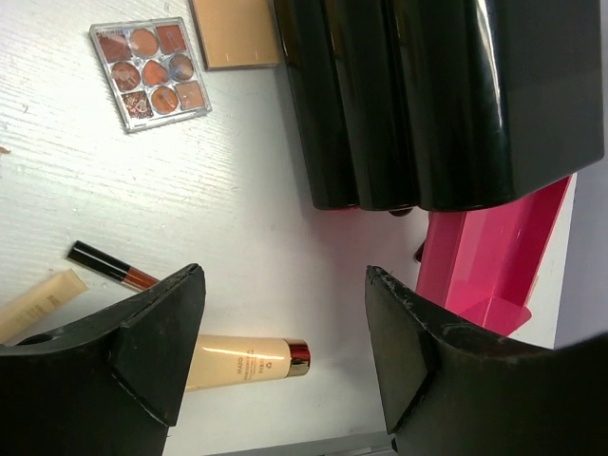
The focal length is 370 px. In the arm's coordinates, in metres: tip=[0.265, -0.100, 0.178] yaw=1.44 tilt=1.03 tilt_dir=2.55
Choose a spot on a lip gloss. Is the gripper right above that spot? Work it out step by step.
Lip gloss: pixel (83, 254)
Spot straight below the gripper: (162, 251)
Error right in the image ≈ -0.054 m
Error up in the image ≈ 0.001 m
Image right, in the arm's axes = (cos(yaw), sin(yaw)) = (cos(1.44), sin(1.44)) = (0.130, 0.991)
Image up, in the arm's axes = (-sin(yaw), cos(yaw)) = (-0.991, 0.130)
Move = error right × image right + error up × image up = -0.054 × (0.130, 0.991) + 0.001 × (-0.991, 0.130) = (-0.008, -0.053) m
New position = tip + move = (0.265, -0.100) + (-0.008, -0.053) = (0.257, -0.153) m
Length of the move = √((-0.008)² + (-0.053)²) = 0.054 m
Lined up (within 0.02 m)? 0.054 ≥ 0.02, so no
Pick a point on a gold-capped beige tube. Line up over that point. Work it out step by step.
Gold-capped beige tube: pixel (45, 298)
Spot straight below the gripper: (162, 251)
Error right in the image ≈ -0.075 m
Error up in the image ≈ -0.026 m
Image right, in the arm's axes = (cos(yaw), sin(yaw)) = (cos(1.44), sin(1.44)) = (0.130, 0.991)
Image up, in the arm's axes = (-sin(yaw), cos(yaw)) = (-0.991, 0.130)
Move = error right × image right + error up × image up = -0.075 × (0.130, 0.991) + (-0.026) × (-0.991, 0.130) = (0.016, -0.078) m
New position = tip + move = (0.265, -0.100) + (0.016, -0.078) = (0.281, -0.178) m
Length of the move = √(0.016² + (-0.078)²) = 0.080 m
Lined up before the move (within 0.02 m)? 0.080 ≥ 0.02, so no
